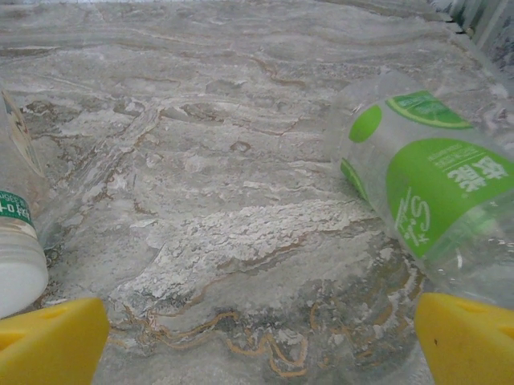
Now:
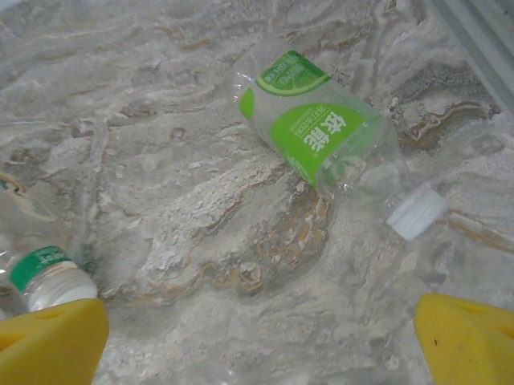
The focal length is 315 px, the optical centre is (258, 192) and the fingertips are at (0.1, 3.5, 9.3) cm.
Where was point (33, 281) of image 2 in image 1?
out of view
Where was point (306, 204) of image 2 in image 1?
[391, 278]
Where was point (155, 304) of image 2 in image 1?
[120, 347]
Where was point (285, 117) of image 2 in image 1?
[421, 144]
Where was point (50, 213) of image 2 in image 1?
[41, 169]
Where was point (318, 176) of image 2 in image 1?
[454, 229]
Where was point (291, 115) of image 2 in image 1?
[431, 145]
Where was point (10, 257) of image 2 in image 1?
out of view
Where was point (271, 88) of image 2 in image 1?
[406, 113]
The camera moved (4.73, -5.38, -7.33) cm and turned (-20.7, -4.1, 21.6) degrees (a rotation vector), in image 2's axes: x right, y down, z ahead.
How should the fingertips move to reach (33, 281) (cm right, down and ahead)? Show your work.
Same point in image 1: out of view, so can't triangulate
Depth by eye: about 21.7 cm
Right of the camera: about -15.7 cm
Down from the camera: about 6.2 cm
Offset = (right, down, depth) - fingertips = (-15.7, 6.2, 21.7) - (0.1, 3.5, 9.3) = (-15.8, 2.7, 12.4) cm
Between the fingers? no
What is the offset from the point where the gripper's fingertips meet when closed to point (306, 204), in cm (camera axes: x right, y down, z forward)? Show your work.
Same point in image 1: (391, 278)
Lens distortion: small
Without the rotation = (391, 278) rotated by (20.7, 4.1, -21.6) degrees = (419, 105)
Shift in x = 419 - 306 = 113 px
Pixels from centre = 419 - 258 = 161 px
Depth = (focal length * move right - pixels from centre * move ahead) / shift = (315 * 4.73 - 161 * (-7.33)) / 113 = (1489.95 - (-1180.13)) / 113 = 2670.08 / 113 = 23.6 cm
Right of the camera = (x - centre x) * depth / focal length = (306 - 258) * 23.6 / 315 = 3.6 cm
Down from the camera = (y - centre y) * depth / focal length = (204 - 192) * 23.6 / 315 = 0.9 cm
Offset = (right, down, depth) - fingertips = (3.6, 0.9, 23.6) - (0.1, 3.5, 9.3) = (3.5, -2.6, 14.3) cm
Between the fingers? no
